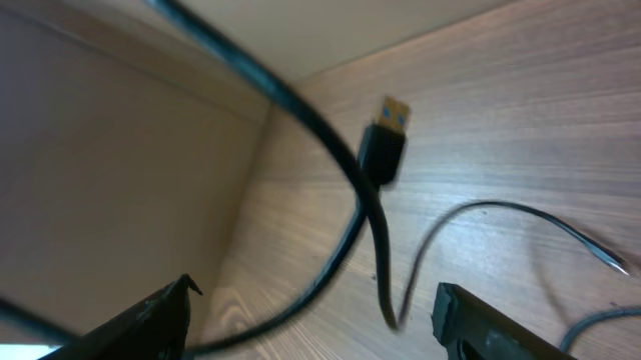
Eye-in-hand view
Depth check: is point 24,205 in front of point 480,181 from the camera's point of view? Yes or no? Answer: no
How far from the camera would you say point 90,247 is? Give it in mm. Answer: roughly 754 millimetres
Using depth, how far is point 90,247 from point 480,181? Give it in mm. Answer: roughly 829 millimetres
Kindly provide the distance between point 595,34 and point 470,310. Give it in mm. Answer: roughly 373 millimetres
